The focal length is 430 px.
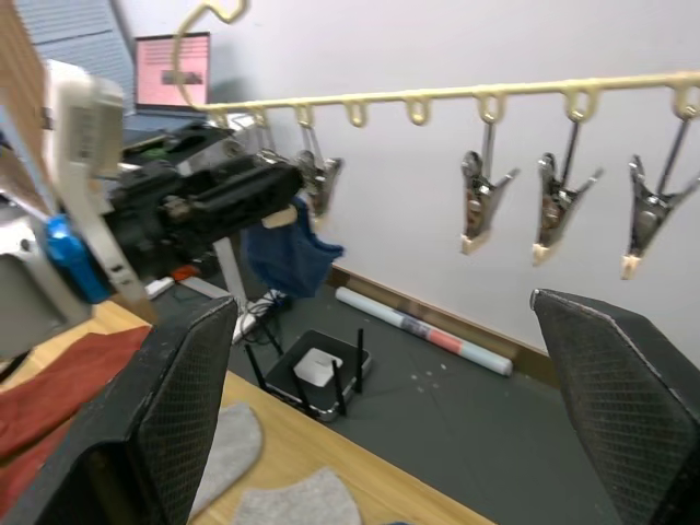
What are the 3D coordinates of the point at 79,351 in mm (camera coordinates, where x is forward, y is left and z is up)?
(443, 285, -100)

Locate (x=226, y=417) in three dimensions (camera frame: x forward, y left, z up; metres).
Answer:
(0.355, 0.103, -0.135)

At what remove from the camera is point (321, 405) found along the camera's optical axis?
3.198 feet

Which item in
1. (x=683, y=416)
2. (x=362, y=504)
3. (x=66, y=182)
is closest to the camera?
(x=683, y=416)

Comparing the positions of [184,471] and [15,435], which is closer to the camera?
[184,471]

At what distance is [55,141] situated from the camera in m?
0.180

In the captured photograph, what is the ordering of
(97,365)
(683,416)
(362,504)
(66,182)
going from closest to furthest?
(683,416), (66,182), (362,504), (97,365)

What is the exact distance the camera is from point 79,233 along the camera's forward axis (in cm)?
20.2

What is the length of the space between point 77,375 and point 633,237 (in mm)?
477

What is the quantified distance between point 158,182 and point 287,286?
0.133 meters

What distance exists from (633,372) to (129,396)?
8.1cm

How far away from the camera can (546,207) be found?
19.7 cm

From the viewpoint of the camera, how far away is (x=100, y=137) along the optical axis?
18.8 centimetres

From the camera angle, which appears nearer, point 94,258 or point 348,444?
point 94,258

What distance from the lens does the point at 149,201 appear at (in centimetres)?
21.8

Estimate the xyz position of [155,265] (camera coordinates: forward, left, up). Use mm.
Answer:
(223, 102, -4)

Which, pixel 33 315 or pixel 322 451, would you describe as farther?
pixel 322 451

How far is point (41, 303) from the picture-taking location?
20.3 cm

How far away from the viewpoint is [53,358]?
1.456ft

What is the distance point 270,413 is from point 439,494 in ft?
0.492

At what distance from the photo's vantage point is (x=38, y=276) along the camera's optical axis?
198mm

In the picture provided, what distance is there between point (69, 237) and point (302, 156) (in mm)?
127

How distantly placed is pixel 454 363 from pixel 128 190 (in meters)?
1.064
